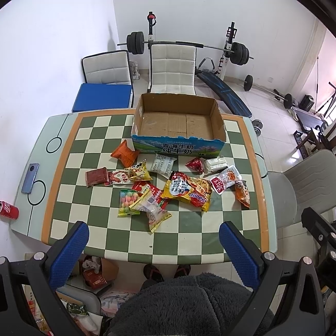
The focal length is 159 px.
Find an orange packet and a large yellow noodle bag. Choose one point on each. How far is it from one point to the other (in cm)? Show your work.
Orange packet: pixel (125, 152), depth ≈ 61.4 cm
Large yellow noodle bag: pixel (188, 191), depth ≈ 53.6 cm
Difference in the image plane ≈ 27.3 cm
Depth difference = 61.4 - 53.6 = 7.8 cm
Distance = √(difference in the image plane² + depth difference²) = √(27.3² + 7.8²) = 28.4 cm
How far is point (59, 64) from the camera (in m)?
0.730
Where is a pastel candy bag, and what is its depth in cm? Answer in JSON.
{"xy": [128, 203], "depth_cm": 53.9}
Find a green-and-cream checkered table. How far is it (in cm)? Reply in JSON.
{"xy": [116, 240], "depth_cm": 50.9}
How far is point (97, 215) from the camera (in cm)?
55.0
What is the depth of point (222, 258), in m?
0.465
